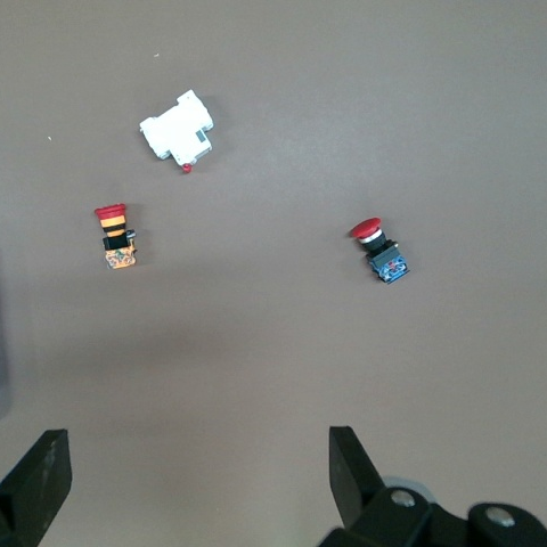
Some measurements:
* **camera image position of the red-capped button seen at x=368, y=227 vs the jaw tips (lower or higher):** higher
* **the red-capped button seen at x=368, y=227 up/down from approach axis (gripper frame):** up 7.4 cm
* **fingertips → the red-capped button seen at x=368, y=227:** 42.5 cm
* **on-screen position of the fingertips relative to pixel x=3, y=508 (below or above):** above
